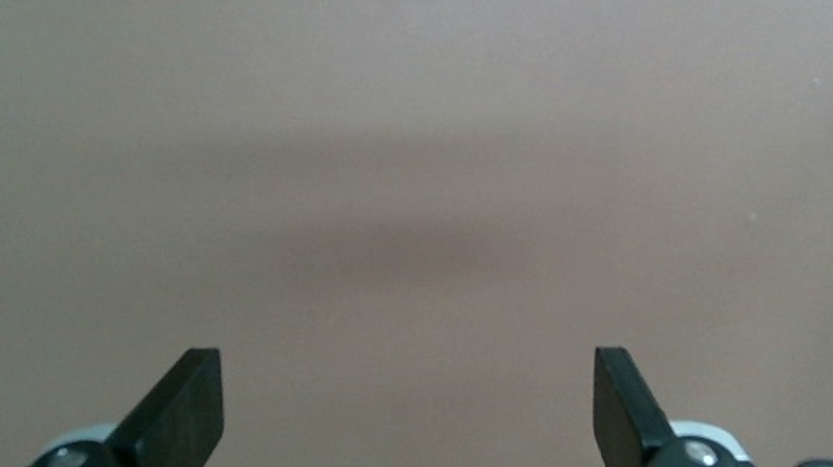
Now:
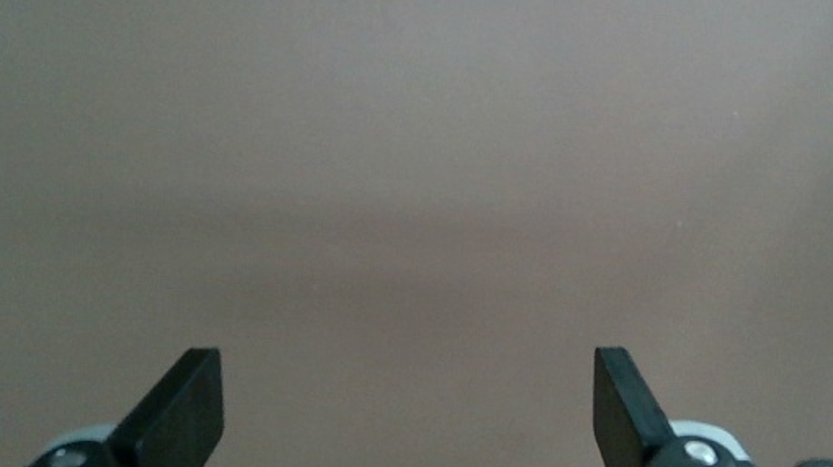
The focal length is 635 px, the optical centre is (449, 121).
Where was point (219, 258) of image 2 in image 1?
[217, 296]
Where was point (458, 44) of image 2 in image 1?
[473, 25]
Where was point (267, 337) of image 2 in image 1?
[281, 379]
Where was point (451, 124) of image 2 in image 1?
[473, 121]
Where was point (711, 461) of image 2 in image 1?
on the gripper
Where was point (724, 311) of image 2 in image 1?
[808, 311]
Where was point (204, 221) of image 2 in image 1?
[196, 256]
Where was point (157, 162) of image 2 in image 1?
[134, 193]
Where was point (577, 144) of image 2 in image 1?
[625, 132]
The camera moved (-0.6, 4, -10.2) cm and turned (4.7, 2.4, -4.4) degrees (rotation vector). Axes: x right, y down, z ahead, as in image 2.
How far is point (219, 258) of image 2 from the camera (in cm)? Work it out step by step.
In image 1: (217, 296)
Lens distortion: small
Corrected for the turn = (217, 296) rotated by (-4.7, -2.4, 4.4) degrees = (164, 337)
Parallax in y = 337 − 258 = 79 px
Pixels from centre = 337 − 121 = 216 px
Depth = (focal length × move down − pixels from centre × move ahead) ÷ parallax = (635 × 4 − 216 × (-10.2)) ÷ 79 = (2540 − (-2203.2)) ÷ 79 = 4743.2 ÷ 79 = 60.0 cm
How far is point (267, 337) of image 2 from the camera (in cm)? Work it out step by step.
In image 1: (281, 379)
Lens distortion: small
Corrected for the turn = (281, 379) rotated by (-4.7, -2.4, 4.4) degrees = (223, 430)
Parallax in y = 430 − 337 = 93 px
Pixels from centre = 430 − 121 = 309 px
Depth = (focal length × move down − pixels from centre × move ahead) ÷ parallax = (635 × 4 − 309 × (-10.2)) ÷ 93 = (2540 − (-3151.8)) ÷ 93 = 5691.8 ÷ 93 = 61.2 cm
